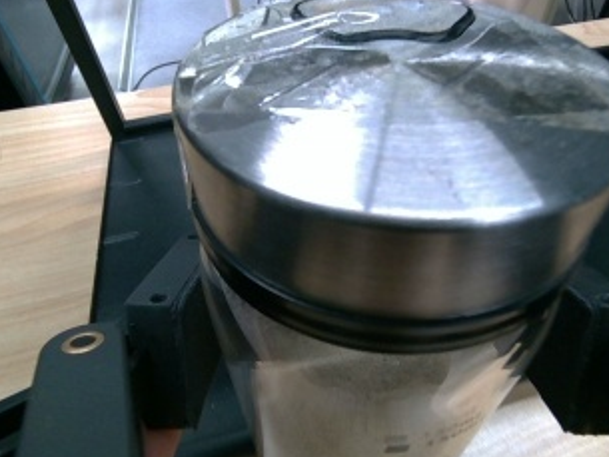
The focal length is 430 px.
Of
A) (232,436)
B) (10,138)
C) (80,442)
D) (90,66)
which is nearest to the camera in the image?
(80,442)

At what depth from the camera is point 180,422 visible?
7.1 cm

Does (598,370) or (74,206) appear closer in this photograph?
(598,370)

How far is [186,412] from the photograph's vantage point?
70mm

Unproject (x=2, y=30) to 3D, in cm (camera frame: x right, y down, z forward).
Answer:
(-74.8, -49.2, 110.0)

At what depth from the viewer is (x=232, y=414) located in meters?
0.148

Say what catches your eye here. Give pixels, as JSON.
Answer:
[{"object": "brushed steel lid", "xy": [408, 158]}]

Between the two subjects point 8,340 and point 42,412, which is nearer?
point 42,412

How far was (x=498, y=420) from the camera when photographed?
152 millimetres

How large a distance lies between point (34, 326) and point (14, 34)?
4.252 feet

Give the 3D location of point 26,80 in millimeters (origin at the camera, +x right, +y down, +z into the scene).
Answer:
(-727, -388, 1158)

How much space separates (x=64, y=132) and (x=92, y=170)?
52mm

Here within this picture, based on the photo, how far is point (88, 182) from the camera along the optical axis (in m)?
0.253

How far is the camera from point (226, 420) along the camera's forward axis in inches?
5.79

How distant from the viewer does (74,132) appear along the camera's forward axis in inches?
11.37

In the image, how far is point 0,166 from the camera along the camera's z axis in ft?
0.880

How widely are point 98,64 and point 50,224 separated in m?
0.089

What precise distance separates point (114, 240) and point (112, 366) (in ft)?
0.521
